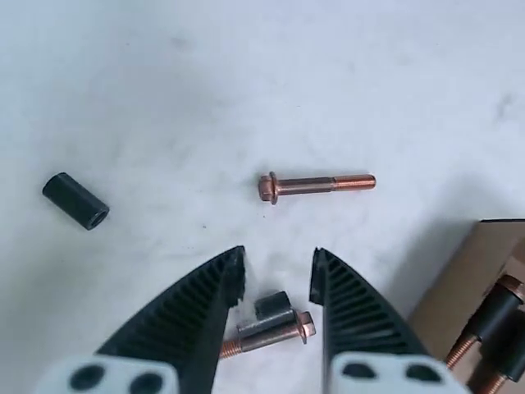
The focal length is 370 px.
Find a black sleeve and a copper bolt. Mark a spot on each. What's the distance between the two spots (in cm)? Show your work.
Black sleeve: at (274, 308), depth ≈ 21.1 cm
Copper bolt: at (267, 335), depth ≈ 21.3 cm
Gap across the image ≈ 1.6 cm
Depth gap = 21.3 - 21.1 = 0.2 cm
Total distance = √(gap across the image² + depth gap²) = √(1.6² + 0.2²) = 1.6 cm
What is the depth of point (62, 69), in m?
0.223
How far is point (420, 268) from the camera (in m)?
0.233
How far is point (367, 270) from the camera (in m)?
0.230
